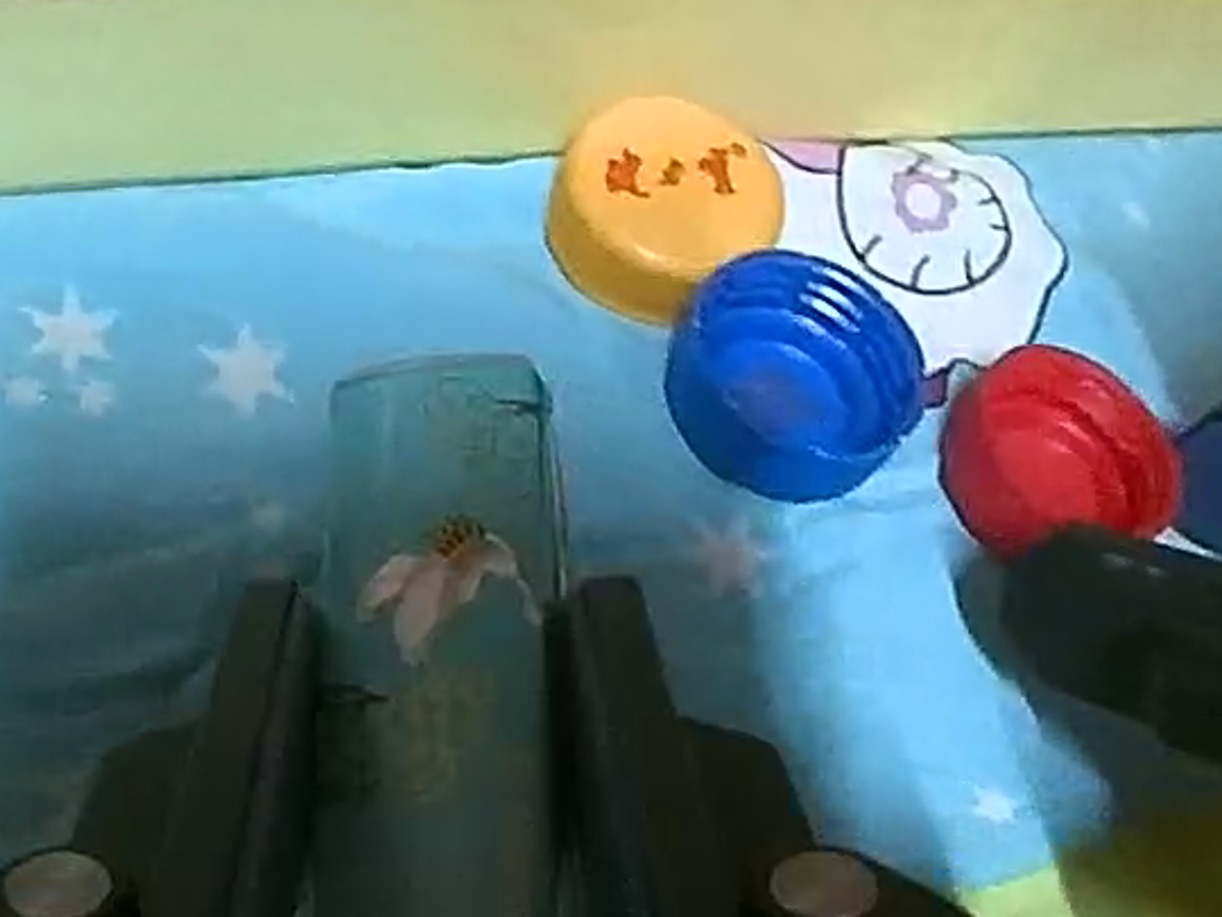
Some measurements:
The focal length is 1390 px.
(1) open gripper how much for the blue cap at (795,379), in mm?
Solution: 30 mm
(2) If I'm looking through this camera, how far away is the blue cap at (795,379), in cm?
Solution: 16.7 cm
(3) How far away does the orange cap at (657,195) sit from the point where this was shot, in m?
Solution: 0.172 m
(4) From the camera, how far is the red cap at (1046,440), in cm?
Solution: 15.8 cm
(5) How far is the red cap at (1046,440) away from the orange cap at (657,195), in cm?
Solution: 5.8 cm
